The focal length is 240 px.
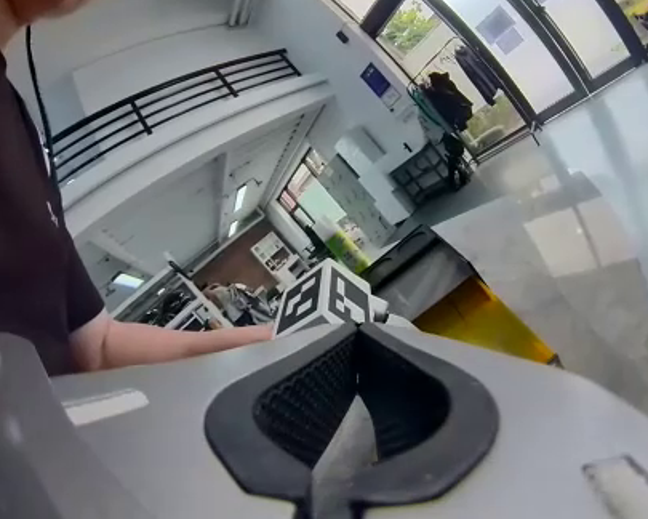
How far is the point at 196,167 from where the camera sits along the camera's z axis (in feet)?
8.54

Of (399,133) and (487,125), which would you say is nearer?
(487,125)

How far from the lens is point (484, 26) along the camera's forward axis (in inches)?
61.84

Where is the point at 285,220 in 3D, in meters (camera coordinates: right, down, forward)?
(-1.056, -1.042, 6.542)

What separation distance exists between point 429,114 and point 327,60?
1.91m

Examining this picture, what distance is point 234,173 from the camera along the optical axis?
13.810 ft

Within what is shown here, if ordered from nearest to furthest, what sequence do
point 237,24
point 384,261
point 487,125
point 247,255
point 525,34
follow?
point 384,261
point 525,34
point 487,125
point 237,24
point 247,255

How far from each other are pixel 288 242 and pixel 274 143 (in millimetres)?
3137

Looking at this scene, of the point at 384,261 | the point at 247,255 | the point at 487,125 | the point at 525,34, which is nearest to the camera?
the point at 384,261

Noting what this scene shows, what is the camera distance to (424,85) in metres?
2.23

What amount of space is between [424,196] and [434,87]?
1.65m

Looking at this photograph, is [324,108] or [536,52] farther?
[324,108]

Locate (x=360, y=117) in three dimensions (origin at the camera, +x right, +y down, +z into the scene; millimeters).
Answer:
(542, -2214, 3332)

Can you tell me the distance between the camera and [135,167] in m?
2.15

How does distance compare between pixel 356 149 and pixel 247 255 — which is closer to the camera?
pixel 356 149

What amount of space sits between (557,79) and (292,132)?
14.601 feet

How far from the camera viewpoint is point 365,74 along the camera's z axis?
2749mm

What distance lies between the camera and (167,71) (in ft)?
8.42

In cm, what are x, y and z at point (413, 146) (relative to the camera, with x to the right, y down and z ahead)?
(129.3, -161.8, 308.1)

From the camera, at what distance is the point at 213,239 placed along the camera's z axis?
20.945 feet

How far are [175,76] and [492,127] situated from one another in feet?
14.98

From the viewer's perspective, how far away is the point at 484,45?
1.73 meters

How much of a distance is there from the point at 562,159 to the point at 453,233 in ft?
6.40
